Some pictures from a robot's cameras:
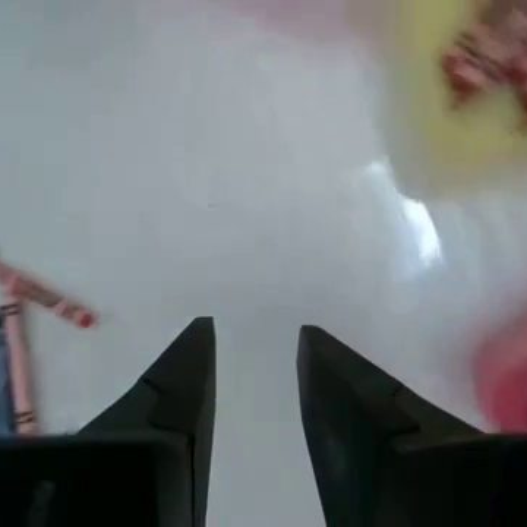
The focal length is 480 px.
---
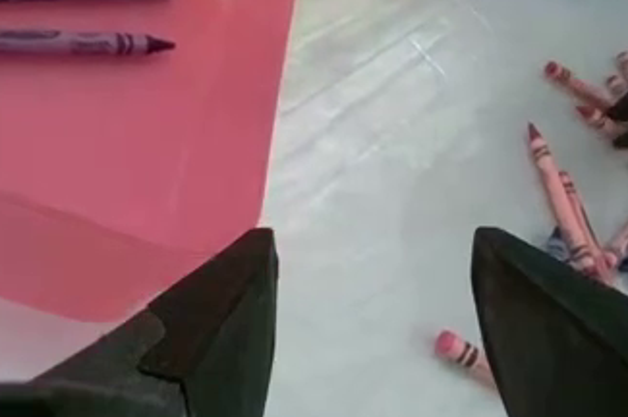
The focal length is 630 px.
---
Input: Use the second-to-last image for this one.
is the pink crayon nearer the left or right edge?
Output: Left.
